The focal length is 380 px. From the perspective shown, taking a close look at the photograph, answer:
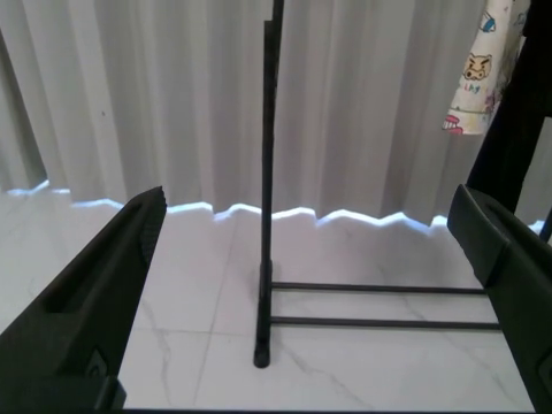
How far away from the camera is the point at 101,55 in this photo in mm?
1321

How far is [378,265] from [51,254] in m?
1.087

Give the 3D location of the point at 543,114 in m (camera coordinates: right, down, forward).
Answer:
(0.558, -0.193, 0.770)

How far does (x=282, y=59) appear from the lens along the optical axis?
1.335 m

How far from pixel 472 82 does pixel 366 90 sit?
2.580 ft

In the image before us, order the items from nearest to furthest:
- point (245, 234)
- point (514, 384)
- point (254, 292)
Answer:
point (514, 384) < point (254, 292) < point (245, 234)

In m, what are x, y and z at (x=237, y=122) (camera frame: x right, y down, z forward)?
(-0.148, -0.333, 1.472)

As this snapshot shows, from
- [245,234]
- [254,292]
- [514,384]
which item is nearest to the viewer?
[514,384]

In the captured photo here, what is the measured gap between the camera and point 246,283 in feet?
3.801

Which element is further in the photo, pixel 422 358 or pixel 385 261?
pixel 385 261

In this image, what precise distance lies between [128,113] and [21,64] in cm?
41.2

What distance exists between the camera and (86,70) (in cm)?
135.7

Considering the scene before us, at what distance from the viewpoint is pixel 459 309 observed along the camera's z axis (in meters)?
1.101

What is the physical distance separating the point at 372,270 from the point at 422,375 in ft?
1.298

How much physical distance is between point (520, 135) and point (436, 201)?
2.168ft

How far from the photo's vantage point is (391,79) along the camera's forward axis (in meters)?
1.332

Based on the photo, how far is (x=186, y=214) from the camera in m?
1.490

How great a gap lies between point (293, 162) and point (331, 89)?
1.082ft

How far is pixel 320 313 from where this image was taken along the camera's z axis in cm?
106.8

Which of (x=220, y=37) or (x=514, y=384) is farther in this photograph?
(x=220, y=37)

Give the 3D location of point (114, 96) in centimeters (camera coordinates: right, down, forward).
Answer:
(-59.3, -41.0, 138.2)

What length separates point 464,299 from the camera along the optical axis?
113.9 cm

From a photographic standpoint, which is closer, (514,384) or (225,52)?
(514,384)
